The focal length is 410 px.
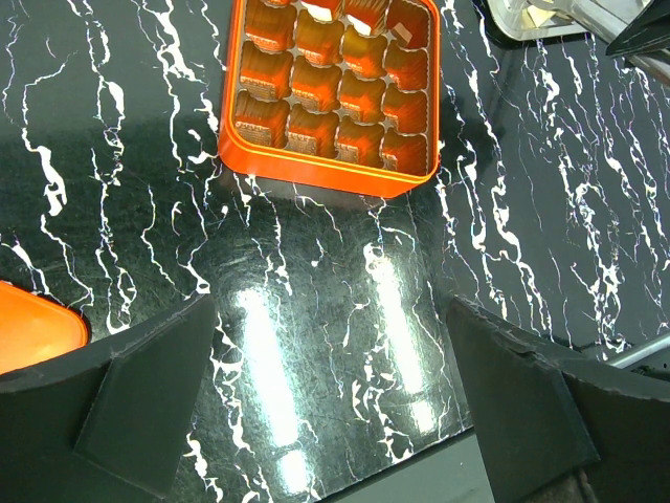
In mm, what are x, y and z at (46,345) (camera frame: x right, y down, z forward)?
(-200, 62, 279)

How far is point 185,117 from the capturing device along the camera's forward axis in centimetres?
34.0

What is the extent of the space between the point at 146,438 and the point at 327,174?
0.27 meters

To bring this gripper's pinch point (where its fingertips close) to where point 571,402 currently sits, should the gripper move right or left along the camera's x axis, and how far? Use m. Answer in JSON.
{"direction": "right", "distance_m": 0.046}

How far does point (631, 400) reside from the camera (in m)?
0.06

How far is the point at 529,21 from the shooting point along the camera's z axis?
510mm

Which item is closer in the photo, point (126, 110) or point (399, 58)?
point (126, 110)

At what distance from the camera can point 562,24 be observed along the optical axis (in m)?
0.53

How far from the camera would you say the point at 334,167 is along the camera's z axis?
0.33 m

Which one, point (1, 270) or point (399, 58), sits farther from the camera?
point (399, 58)

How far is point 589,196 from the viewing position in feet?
1.69

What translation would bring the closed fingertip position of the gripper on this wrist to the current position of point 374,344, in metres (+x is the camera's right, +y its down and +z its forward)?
(0.037, 0.063, 0.229)

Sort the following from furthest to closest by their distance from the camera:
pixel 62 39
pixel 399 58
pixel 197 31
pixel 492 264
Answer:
pixel 492 264 → pixel 399 58 → pixel 197 31 → pixel 62 39

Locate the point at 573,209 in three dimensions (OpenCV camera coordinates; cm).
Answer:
(29.3, -5.7, 50.1)

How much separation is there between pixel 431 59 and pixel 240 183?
0.21m

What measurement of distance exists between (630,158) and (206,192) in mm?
564

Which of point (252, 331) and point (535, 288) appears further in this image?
point (535, 288)

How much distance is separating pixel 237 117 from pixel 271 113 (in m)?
0.03

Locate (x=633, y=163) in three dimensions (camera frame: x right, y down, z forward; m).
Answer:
(0.410, -0.126, 0.557)

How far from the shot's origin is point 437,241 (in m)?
0.42

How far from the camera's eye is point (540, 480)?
0.284ft

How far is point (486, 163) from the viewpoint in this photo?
17.97 inches

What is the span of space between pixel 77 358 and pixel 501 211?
0.45m

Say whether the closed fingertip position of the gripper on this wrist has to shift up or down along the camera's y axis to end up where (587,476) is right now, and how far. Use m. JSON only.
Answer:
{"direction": "down", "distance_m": 0.020}

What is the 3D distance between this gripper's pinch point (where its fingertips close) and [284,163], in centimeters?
19.8

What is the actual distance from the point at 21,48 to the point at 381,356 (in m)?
0.38

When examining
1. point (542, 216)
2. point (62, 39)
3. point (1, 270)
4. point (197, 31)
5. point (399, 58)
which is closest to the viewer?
point (1, 270)
